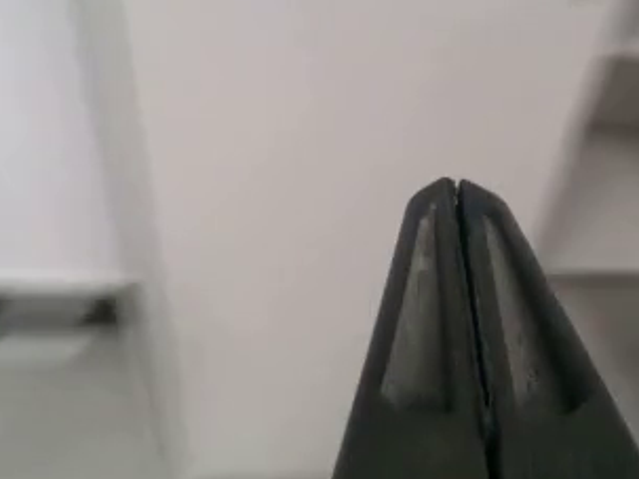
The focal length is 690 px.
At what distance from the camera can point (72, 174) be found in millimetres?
579

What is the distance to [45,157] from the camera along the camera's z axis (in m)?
0.567

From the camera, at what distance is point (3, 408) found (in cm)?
75.5

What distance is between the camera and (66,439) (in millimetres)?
738

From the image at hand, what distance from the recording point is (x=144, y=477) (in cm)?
71.5
